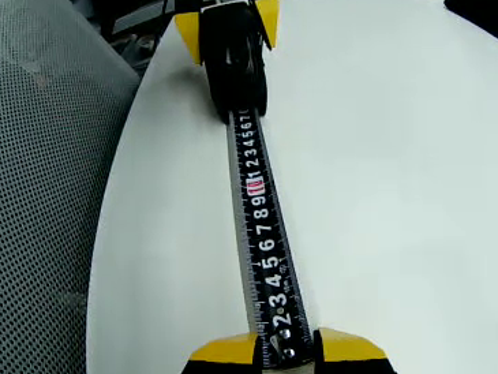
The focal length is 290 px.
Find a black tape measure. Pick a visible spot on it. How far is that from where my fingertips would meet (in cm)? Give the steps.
Where the fingertips would meet: at (288, 330), depth ≈ 12.5 cm
Black tape measure: at (276, 309), depth ≈ 13.0 cm
Forward = object depth - fingertip depth = 13.0 - 12.5 = 0.5 cm
Right of the fingertips ≈ -0.6 cm
Down from the fingertips ≈ -0.9 cm
Straight-line distance = sqrt(forward^2 + right^2 + down^2) = sqrt(0.5^2 + (-0.6)^2 + (-0.9)^2) = 1.2 cm
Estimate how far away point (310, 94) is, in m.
0.244
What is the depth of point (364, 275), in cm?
14.4
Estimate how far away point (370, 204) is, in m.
0.171
